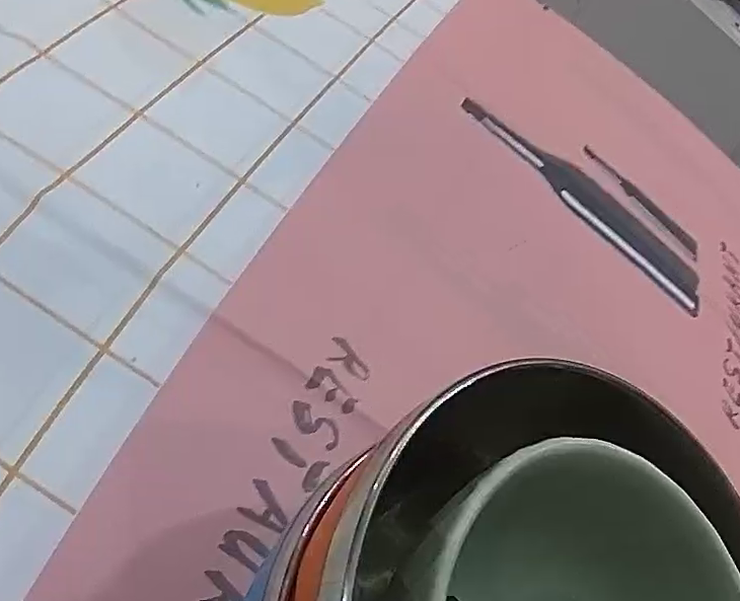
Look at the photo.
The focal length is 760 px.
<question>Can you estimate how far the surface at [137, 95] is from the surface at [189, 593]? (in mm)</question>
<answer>193 millimeters.</answer>
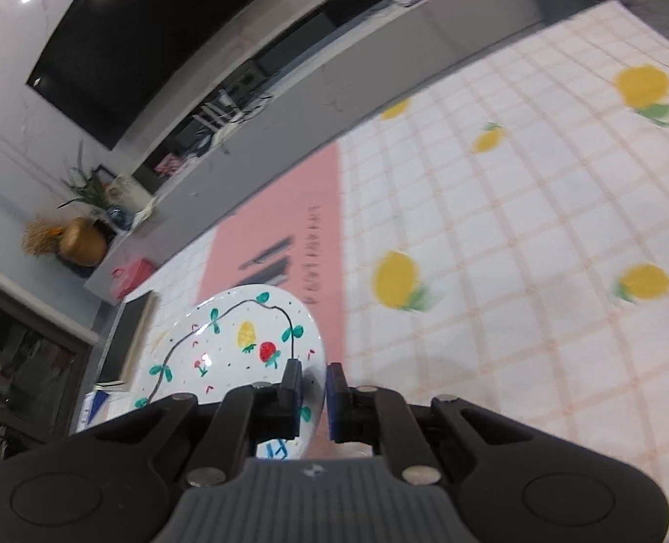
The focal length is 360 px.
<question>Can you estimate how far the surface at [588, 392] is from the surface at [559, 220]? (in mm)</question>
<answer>143 millimeters.</answer>
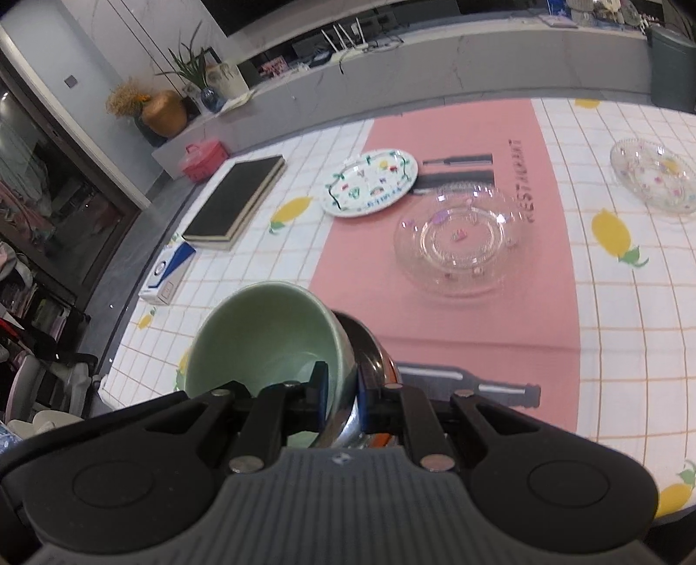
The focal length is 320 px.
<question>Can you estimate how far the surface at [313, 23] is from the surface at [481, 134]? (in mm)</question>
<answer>1492 millimeters.</answer>
